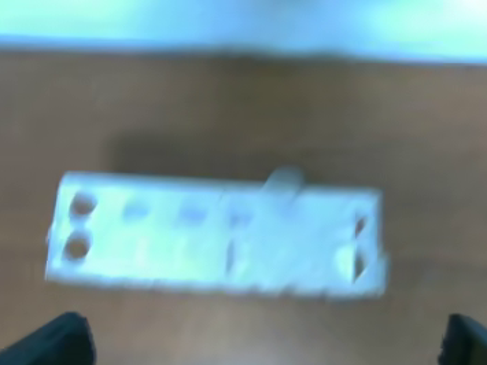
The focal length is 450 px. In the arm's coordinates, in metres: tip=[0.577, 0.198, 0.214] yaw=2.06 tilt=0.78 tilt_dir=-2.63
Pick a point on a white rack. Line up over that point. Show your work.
White rack: pixel (213, 239)
Spot straight below the gripper: (274, 337)
Offset right in the image ≈ -0.034 m
Offset up in the image ≈ 0.051 m
Image right, in the arm's axes = (cos(yaw), sin(yaw)) = (cos(2.06), sin(2.06)) = (-0.470, 0.883)
Image up, in the arm's axes = (-sin(yaw), cos(yaw)) = (-0.883, -0.470)
Move = offset right × image right + offset up × image up = -0.034 × (-0.470, 0.883) + 0.051 × (-0.883, -0.470) = (-0.029, -0.054) m
Target = tip + move = (0.577, 0.198) + (-0.029, -0.054) = (0.548, 0.144) m
Distance to move = √((-0.029)² + (-0.054)²) = 0.061 m
Lined up before the move (within 0.02 m)? 0.061 ≥ 0.02, so no
